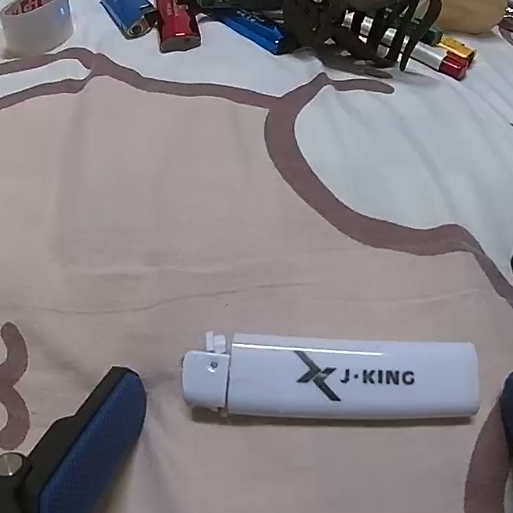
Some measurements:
Q1. In this photo, with respect to the white lighter, does the tape roll appear left or right?
A1. Left

Q2. With the gripper camera view in mind, would the white lighter be narrower than 3 cm?
A2. Yes

Q3. Relative to where the white lighter is in the frame, is the tape roll up or down?
A3. Up

